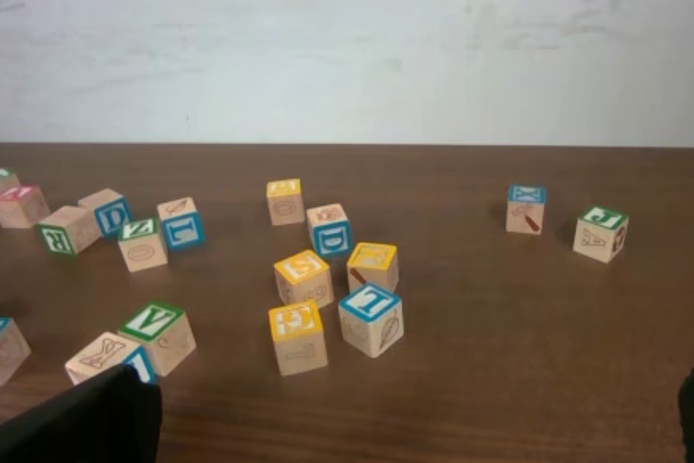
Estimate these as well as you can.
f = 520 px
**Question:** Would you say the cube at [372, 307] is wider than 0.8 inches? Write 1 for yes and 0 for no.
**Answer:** 1

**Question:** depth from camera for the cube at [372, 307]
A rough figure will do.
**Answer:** The cube at [372, 307] lies at roughly 13 inches from the camera.

